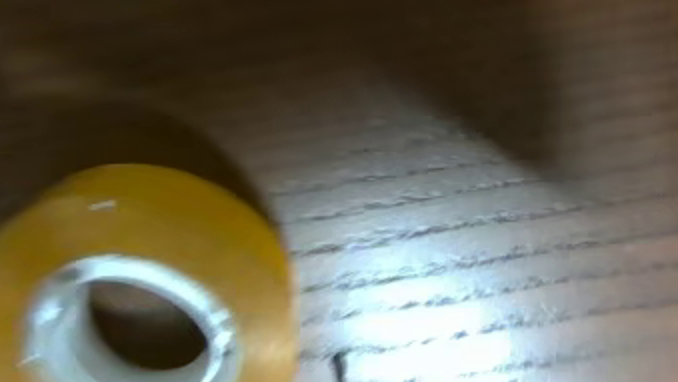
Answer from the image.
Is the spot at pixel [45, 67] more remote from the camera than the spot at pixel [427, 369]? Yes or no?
No
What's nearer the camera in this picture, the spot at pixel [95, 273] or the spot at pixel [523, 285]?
The spot at pixel [95, 273]
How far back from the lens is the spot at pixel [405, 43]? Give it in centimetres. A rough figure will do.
~11 cm
